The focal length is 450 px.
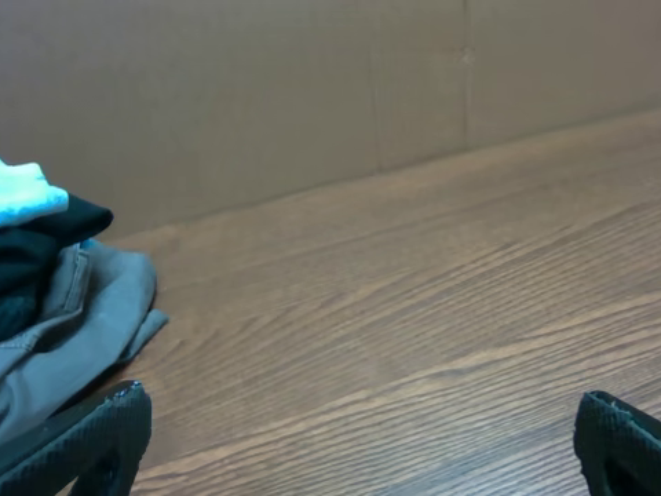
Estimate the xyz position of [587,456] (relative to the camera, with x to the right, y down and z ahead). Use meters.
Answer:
(0.053, 0.043, 0.087)

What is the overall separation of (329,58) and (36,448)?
0.566m

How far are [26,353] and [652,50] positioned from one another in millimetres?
911

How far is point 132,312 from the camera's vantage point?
1.326 ft

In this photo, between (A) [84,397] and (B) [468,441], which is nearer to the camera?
(B) [468,441]

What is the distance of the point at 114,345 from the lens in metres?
0.369

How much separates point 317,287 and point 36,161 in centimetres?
36.4

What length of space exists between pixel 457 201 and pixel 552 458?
342mm

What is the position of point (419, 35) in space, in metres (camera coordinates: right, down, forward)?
(0.117, -0.280, 0.580)

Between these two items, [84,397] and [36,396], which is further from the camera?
[84,397]

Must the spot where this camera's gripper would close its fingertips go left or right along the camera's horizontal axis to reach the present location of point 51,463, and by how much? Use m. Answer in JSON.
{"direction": "left", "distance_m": 0.049}

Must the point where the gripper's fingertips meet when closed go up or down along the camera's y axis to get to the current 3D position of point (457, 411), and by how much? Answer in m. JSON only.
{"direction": "down", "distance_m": 0.074}

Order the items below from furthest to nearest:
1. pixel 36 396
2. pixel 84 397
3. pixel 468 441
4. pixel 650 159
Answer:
1. pixel 650 159
2. pixel 84 397
3. pixel 36 396
4. pixel 468 441

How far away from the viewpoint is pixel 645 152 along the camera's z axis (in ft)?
1.902

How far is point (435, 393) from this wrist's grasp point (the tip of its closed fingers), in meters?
0.230

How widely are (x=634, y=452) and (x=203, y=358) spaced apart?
347mm

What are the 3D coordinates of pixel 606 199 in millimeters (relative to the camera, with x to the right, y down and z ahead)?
(318, -56, 489)

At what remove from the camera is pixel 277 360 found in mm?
360

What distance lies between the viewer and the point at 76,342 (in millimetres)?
357

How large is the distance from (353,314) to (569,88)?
55.4 cm

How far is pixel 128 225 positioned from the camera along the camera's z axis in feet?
1.961

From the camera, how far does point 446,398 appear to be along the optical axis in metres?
0.299

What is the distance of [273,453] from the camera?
28.8 centimetres

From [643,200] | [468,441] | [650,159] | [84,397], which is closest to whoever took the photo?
[468,441]

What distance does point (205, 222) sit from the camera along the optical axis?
601mm

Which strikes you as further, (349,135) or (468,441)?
(349,135)

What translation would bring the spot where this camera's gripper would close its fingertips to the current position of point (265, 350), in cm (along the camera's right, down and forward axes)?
(-6.0, 5.0, 27.7)
